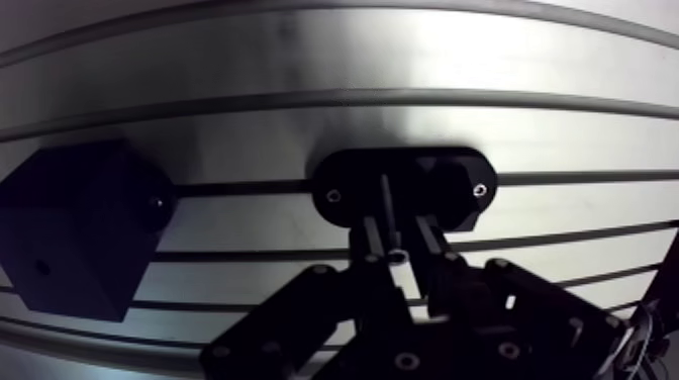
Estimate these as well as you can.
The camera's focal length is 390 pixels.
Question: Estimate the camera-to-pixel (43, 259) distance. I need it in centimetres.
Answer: 15.5

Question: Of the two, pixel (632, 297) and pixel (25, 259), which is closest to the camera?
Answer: pixel (25, 259)

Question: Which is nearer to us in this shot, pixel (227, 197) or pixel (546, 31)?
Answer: pixel (546, 31)

